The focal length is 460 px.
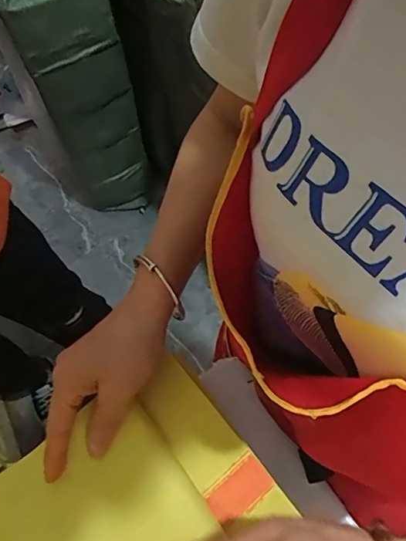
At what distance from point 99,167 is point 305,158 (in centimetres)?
142.6

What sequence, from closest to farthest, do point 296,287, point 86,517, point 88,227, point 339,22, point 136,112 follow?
1. point 339,22
2. point 296,287
3. point 86,517
4. point 136,112
5. point 88,227

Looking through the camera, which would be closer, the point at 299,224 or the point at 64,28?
the point at 299,224

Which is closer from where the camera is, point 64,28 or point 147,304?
point 147,304

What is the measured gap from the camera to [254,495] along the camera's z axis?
0.32 meters

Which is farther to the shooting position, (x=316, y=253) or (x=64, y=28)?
(x=64, y=28)

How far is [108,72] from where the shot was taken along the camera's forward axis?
1204 mm

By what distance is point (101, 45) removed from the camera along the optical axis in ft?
3.64

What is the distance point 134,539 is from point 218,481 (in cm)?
6.4

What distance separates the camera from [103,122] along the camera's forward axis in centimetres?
137.4

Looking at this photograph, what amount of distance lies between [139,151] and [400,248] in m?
1.50

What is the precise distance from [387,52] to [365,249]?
7.5 centimetres

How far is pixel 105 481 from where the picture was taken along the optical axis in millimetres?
325

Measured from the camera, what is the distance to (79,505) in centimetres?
32.3

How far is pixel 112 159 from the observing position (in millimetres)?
1535

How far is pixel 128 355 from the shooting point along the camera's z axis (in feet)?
1.06

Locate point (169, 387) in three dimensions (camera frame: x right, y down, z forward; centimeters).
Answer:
(-2.4, 8.5, 34.6)

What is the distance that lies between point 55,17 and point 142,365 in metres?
0.99

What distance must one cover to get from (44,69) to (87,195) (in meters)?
0.57

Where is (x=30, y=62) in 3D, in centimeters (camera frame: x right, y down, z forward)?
(-40.7, -49.2, 105.3)

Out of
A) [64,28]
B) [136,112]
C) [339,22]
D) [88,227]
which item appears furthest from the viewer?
[88,227]

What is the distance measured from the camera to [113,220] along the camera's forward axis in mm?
1737

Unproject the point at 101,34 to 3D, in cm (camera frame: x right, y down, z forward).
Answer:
(-24.9, -58.1, 108.3)
